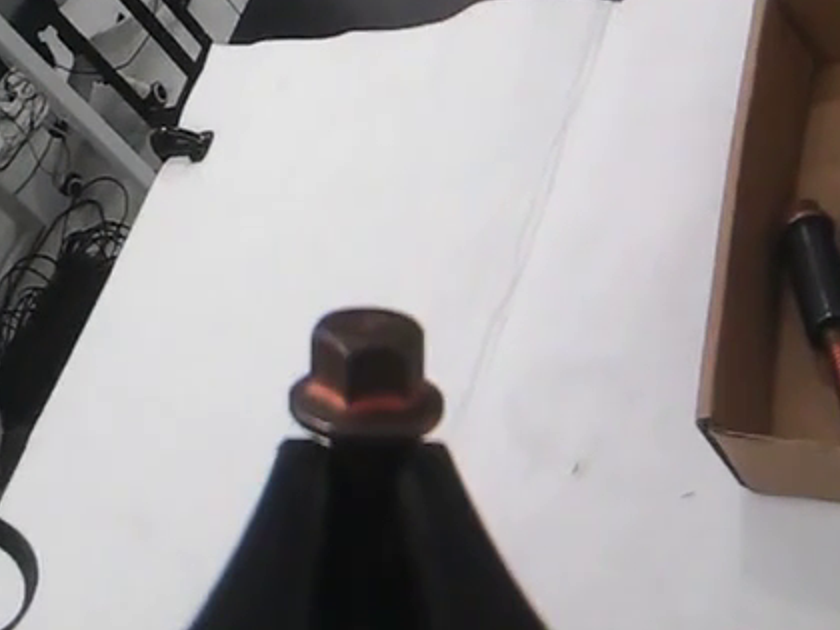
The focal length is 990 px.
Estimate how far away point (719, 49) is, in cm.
43.2
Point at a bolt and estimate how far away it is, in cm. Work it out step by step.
Location: (365, 389)
Edge pixels: (366, 309), (366, 439)
Apparent size = 439 - 309 = 130 px
Physical size: about 1.4 cm
Distance = focal length * physical size / apparent size = 990 * 1.4 / 130 = 10.7 cm
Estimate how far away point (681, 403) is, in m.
0.348
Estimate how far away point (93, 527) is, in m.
0.528
